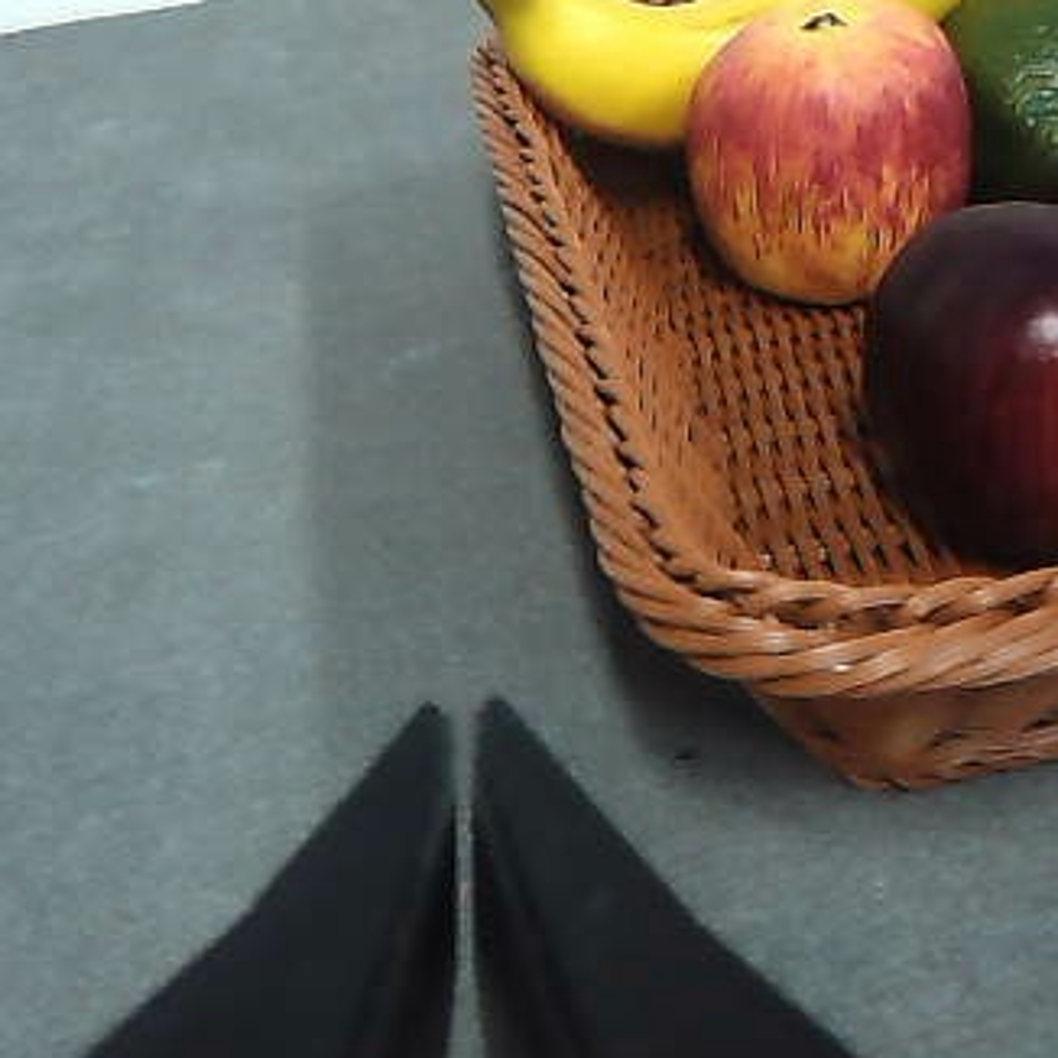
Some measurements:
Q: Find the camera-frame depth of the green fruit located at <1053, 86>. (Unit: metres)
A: ~0.368 m.
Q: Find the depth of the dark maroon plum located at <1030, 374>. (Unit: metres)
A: ~0.263 m.
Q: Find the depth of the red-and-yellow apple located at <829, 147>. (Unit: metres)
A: ~0.343 m.
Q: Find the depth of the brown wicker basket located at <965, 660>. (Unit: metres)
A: ~0.204 m.
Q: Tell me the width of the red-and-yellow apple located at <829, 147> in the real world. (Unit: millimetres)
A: ~68 mm.
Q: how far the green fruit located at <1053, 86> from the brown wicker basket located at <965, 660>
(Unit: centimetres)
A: ~21.3 cm.
